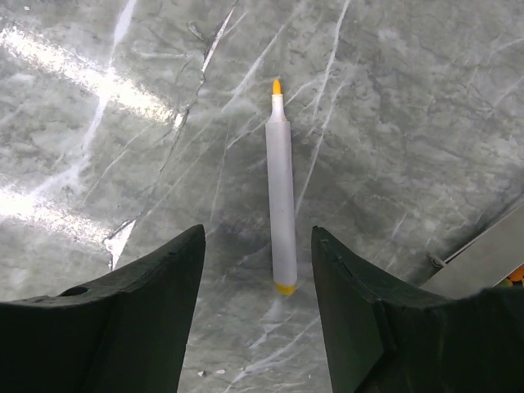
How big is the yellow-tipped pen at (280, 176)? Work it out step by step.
Actual size: about 11.6 cm
Endpoints: (275, 79), (286, 294)
Size in the image = sqrt((286 - 275)^2 + (294 - 79)^2) = 215 px
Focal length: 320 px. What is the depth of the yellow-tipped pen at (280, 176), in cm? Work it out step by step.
Distance from the camera = focal length * actual size / size in the image = 320 * 11.6 / 215 = 17.3 cm
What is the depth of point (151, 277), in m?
0.087
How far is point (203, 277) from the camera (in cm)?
17.4
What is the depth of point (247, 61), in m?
0.158
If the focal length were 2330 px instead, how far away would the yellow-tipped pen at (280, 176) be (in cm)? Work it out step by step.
Distance from the camera = focal length * actual size / size in the image = 2330 * 11.6 / 215 = 125.7 cm
